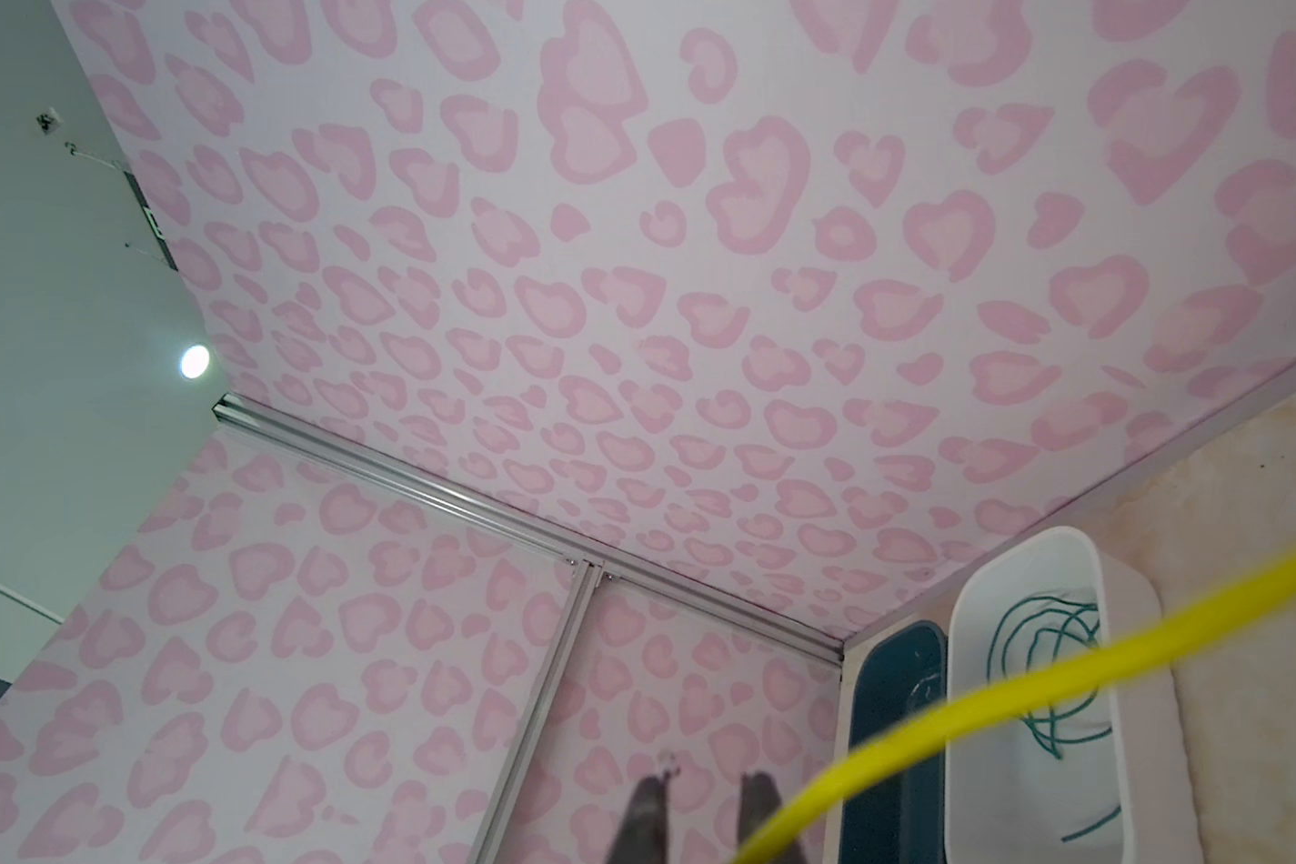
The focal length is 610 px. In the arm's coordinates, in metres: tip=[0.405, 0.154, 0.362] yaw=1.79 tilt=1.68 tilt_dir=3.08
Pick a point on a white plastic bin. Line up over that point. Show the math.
White plastic bin: at (1131, 767)
Going straight down, the gripper lands: right of the picture
Error right in the picture: about -0.045 m
Error up in the picture: about 0.225 m
Picture right, in the arm's axes = (cos(yaw), sin(yaw)) = (cos(1.79), sin(1.79)) = (-0.217, 0.976)
Picture up, in the arm's axes = (-sin(yaw), cos(yaw)) = (-0.976, -0.217)
Move = error right * picture right + error up * picture up = -0.045 * (-0.217, 0.976) + 0.225 * (-0.976, -0.217) = (-0.210, -0.093) m
Goal = tip + move = (0.405, 0.154) + (-0.210, -0.093) = (0.195, 0.061) m
Distance to move = sqrt((-0.210)^2 + (-0.093)^2) = 0.230 m
Already lined up (within 0.02 m)? 0.230 >= 0.02, so no
